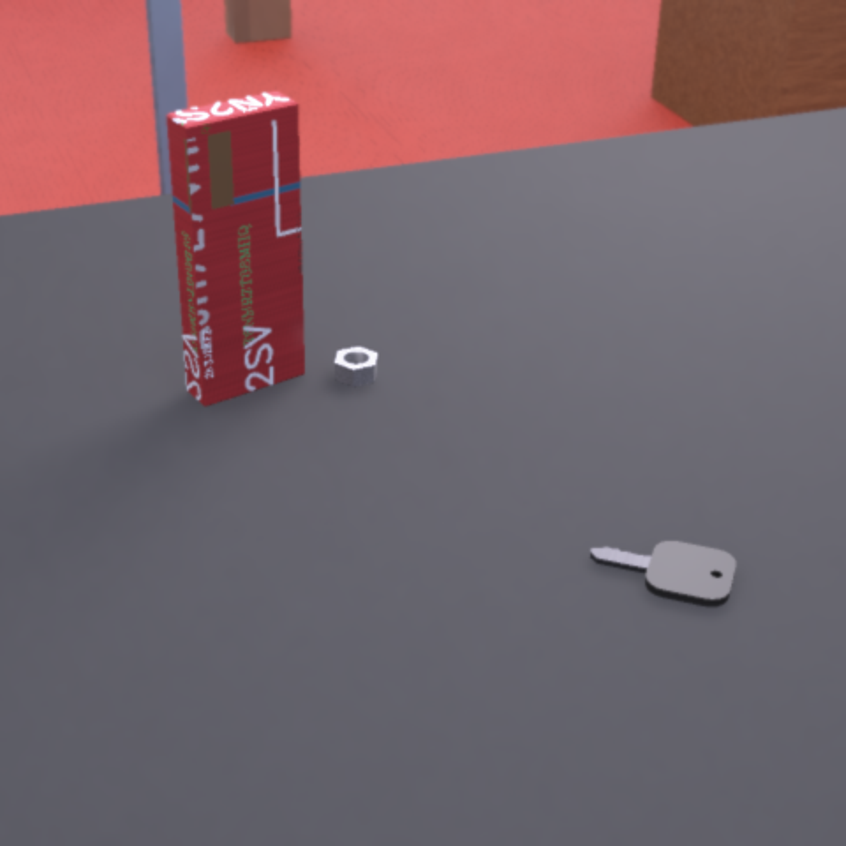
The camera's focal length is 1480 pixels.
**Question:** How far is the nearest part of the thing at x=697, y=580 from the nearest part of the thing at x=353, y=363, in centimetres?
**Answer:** 13.7 centimeters

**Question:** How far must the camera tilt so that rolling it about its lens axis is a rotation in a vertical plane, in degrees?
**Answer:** 32°

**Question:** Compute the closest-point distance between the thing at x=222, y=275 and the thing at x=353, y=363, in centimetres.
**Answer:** 1.3 centimeters

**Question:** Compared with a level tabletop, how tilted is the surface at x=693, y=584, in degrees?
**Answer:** 0°

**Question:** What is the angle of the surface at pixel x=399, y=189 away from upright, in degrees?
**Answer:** 90°

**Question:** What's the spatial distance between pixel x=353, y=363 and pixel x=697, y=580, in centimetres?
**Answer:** 18.5 centimeters

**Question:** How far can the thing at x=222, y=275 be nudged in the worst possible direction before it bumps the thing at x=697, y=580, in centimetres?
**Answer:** 15.8 centimeters

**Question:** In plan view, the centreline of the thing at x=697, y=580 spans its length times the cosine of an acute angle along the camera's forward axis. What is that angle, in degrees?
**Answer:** 73°

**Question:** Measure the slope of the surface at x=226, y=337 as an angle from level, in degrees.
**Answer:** 90°

